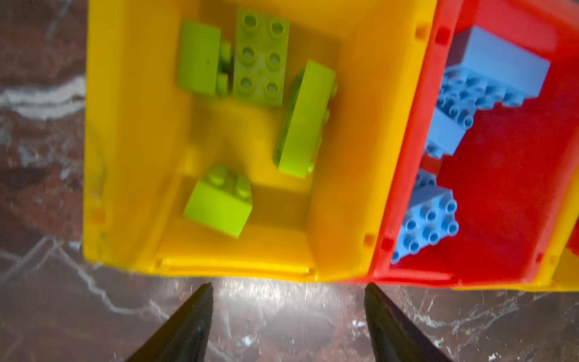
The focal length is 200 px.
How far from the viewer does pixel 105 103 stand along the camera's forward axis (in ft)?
0.222

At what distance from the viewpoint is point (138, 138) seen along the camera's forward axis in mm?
83

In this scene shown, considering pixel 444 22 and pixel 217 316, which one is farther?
pixel 217 316

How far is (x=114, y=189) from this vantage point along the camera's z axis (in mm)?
74

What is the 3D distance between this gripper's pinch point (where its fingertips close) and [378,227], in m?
0.054

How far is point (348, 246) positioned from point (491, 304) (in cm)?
28.4

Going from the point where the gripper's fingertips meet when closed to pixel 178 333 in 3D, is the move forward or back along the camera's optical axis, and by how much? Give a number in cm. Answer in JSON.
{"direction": "back", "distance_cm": 2.8}

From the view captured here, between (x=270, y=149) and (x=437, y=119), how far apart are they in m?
0.123

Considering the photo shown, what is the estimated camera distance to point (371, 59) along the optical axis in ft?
0.359

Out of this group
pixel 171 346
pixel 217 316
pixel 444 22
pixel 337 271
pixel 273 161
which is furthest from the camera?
pixel 217 316

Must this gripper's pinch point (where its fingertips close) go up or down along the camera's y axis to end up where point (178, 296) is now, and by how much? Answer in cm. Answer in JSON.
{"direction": "down", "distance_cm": 4.0}

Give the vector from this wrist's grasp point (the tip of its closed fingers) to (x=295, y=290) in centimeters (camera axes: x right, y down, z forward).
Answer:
(0.8, 4.5, 9.5)

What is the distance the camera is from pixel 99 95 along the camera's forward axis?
67mm

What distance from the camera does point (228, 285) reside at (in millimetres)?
175

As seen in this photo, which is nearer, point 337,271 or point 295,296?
point 337,271

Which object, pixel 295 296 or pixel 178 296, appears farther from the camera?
pixel 295 296

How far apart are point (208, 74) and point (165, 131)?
0.123ft

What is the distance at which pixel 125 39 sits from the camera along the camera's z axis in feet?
0.220

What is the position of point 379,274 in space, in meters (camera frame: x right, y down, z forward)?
(0.047, 0.046, 0.105)

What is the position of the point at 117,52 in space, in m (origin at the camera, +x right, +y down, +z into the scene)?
(-0.055, -0.039, 0.066)

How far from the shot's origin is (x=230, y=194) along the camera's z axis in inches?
4.32

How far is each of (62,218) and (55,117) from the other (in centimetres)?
6.4

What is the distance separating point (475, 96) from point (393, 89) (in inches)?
3.91

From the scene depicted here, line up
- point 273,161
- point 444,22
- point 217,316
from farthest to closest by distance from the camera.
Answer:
point 217,316, point 273,161, point 444,22

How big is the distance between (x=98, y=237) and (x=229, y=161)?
88 millimetres

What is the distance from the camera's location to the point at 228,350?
188mm

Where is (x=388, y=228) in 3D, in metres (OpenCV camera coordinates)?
(0.049, 0.022, 0.099)
